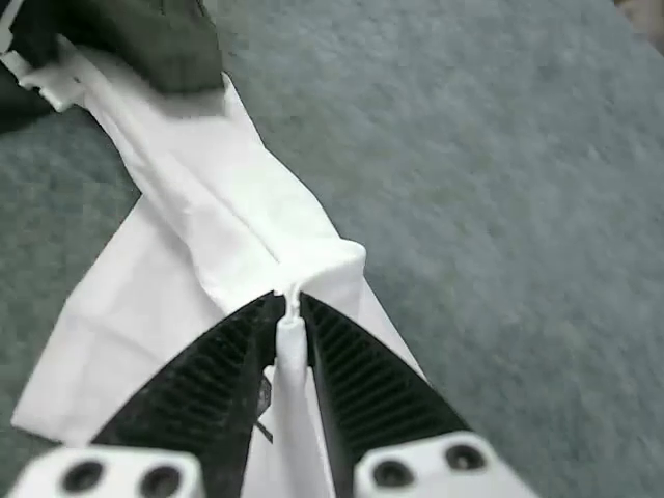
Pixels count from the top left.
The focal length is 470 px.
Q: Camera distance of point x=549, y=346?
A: Approx. 9.4 inches.
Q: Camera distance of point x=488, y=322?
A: Approx. 9.4 inches.
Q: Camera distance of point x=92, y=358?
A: Approx. 8.2 inches.
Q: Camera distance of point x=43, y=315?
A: Approx. 8.4 inches.
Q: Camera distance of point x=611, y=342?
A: Approx. 9.5 inches.
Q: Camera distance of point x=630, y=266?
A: Approx. 9.9 inches.
